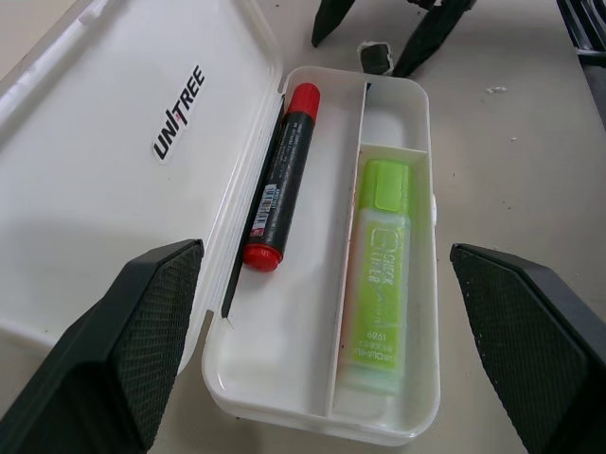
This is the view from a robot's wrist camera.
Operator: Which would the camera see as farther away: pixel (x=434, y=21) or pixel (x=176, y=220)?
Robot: pixel (x=434, y=21)
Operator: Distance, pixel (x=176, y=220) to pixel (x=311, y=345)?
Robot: approximately 7.4 cm
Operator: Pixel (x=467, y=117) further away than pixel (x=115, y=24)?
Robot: yep
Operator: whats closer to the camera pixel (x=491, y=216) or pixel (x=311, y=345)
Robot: pixel (x=311, y=345)
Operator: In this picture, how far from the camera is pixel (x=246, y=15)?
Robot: approximately 20.7 cm
